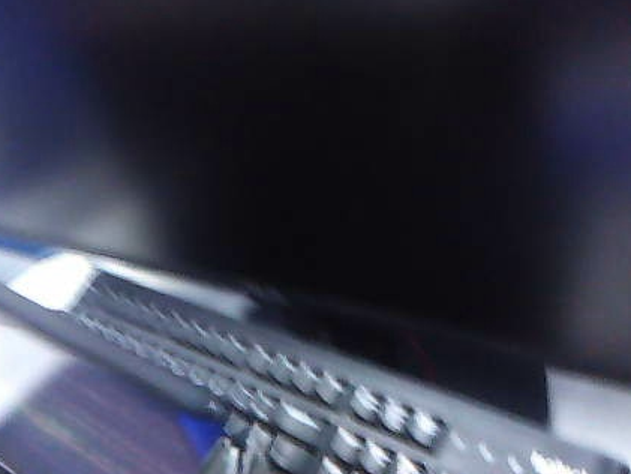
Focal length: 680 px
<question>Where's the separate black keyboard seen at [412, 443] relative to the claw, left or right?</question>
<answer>I'd say right.</answer>
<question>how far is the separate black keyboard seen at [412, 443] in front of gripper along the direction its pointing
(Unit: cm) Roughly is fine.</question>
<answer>19 cm more.</answer>
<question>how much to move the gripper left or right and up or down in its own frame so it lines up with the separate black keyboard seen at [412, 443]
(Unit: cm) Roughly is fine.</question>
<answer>It's 7 cm right and 24 cm down in the gripper's frame.</answer>
